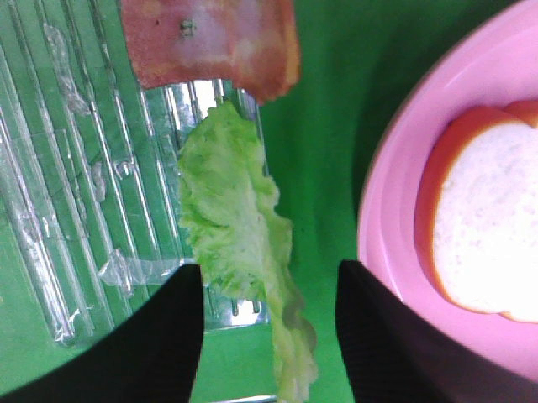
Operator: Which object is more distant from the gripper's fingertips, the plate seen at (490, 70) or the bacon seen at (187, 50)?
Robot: the plate
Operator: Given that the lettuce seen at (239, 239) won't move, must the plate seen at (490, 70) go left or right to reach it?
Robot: left
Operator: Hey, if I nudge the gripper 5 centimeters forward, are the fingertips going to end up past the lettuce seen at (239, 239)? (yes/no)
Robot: no
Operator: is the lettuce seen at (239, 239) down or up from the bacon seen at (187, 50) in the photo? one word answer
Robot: down
